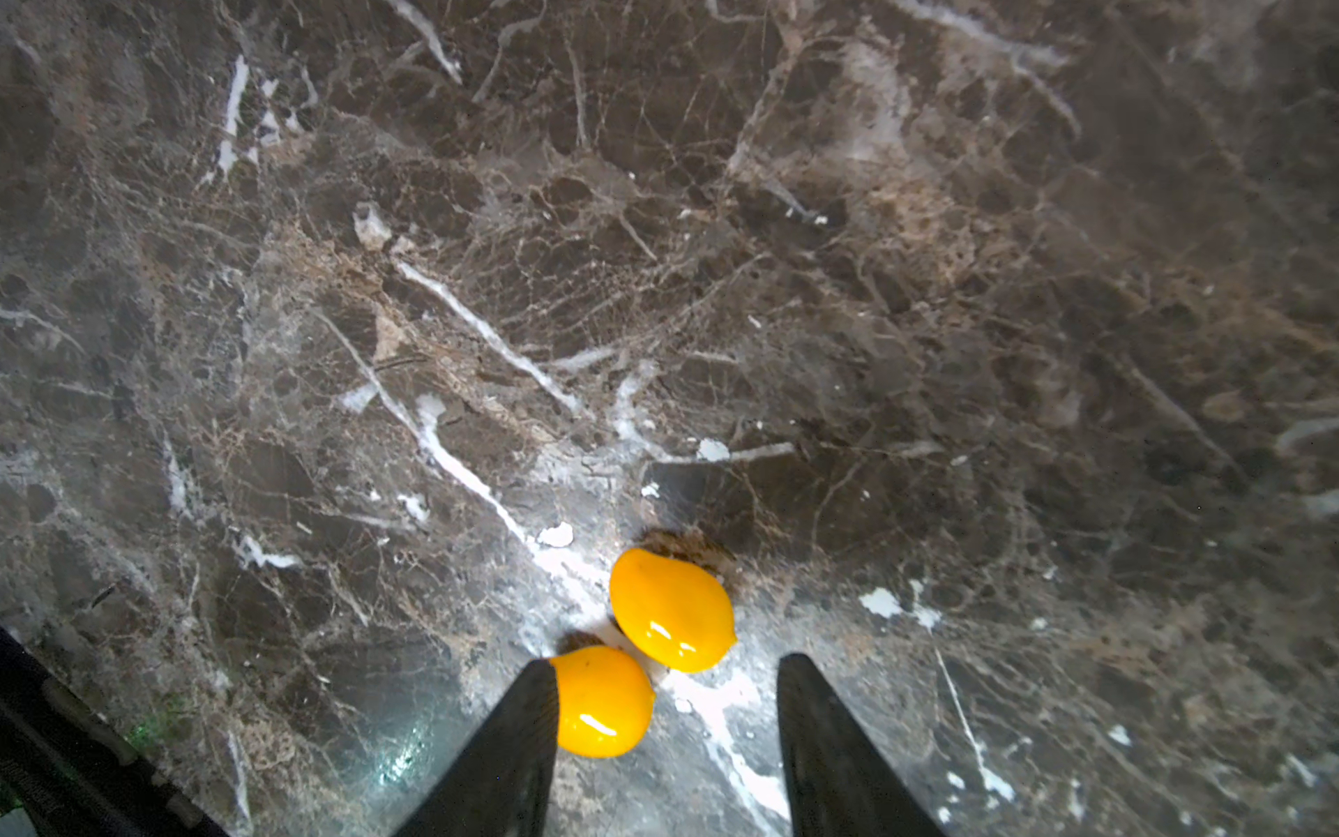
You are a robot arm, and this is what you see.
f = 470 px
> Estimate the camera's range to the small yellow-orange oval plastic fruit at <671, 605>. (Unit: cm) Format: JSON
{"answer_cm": 13.0}
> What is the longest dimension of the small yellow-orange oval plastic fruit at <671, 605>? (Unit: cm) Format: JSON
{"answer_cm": 3.9}
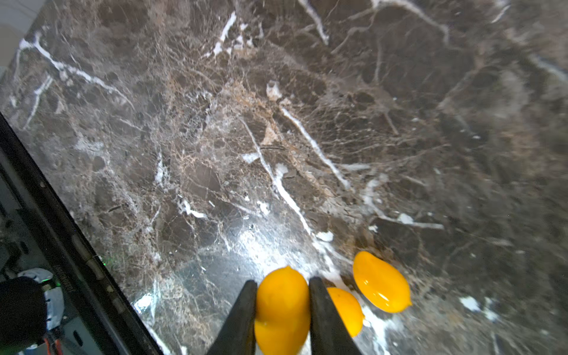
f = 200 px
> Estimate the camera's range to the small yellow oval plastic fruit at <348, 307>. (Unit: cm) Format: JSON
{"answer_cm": 13.3}
